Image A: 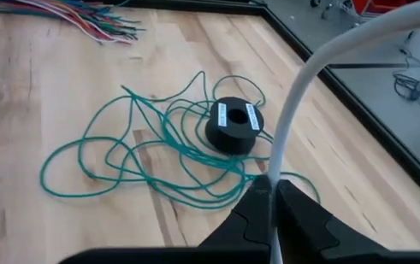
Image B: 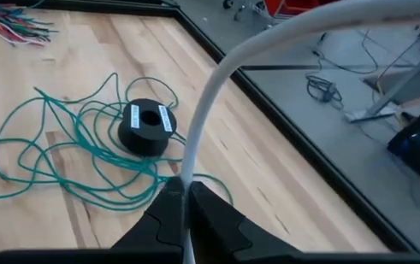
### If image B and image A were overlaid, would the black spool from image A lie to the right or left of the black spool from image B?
right

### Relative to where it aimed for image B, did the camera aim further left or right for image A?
left

